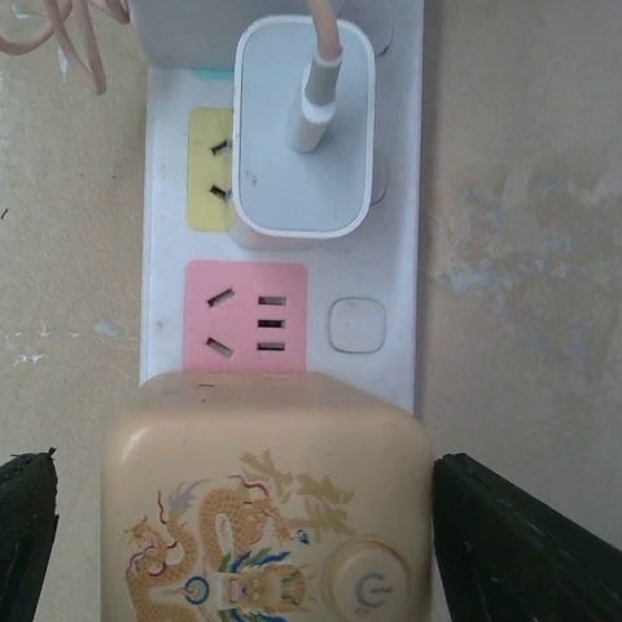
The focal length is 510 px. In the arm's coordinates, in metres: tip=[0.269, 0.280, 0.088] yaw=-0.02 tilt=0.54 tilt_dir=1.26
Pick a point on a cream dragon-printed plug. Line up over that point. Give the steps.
Cream dragon-printed plug: at (266, 498)
Going straight down, the gripper lands at: (242, 484)
Error right in the picture ≈ 0.002 m
Error up in the picture ≈ 0.001 m
Picture right, in the arm's axes = (cos(yaw), sin(yaw)) = (cos(-0.02), sin(-0.02)) = (1.000, -0.020)
Picture up, in the arm's axes = (-sin(yaw), cos(yaw)) = (0.020, 1.000)
Move = error right × picture right + error up × picture up = 0.002 × (1.000, -0.020) + 0.001 × (0.020, 1.000) = (0.002, 0.001) m
Target = tip + move = (0.269, 0.280) + (0.002, 0.001) = (0.271, 0.281) m
Length of the move = √(0.002² + 0.001²) = 0.002 m
Lined up before the move (within 0.02 m)? 0.002 < 0.02, so yes
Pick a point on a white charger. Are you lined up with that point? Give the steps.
White charger: at (288, 154)
Going straight down, the gripper lands at: (242, 484)
Error right in the picture ≈ 0.013 m
Error up in the picture ≈ 0.069 m
Picture right, in the arm's axes = (cos(yaw), sin(yaw)) = (cos(-0.02), sin(-0.02)) = (1.000, -0.020)
Picture up, in the arm's axes = (-sin(yaw), cos(yaw)) = (0.020, 1.000)
Move = error right × picture right + error up × picture up = 0.013 × (1.000, -0.020) + 0.069 × (0.020, 1.000) = (0.014, 0.069) m
Target = tip + move = (0.269, 0.280) + (0.014, 0.069) = (0.283, 0.349) m
Length of the move = √(0.014² + 0.069²) = 0.070 m
Lined up (within 0.02 m)? 0.070 ≥ 0.02, so no
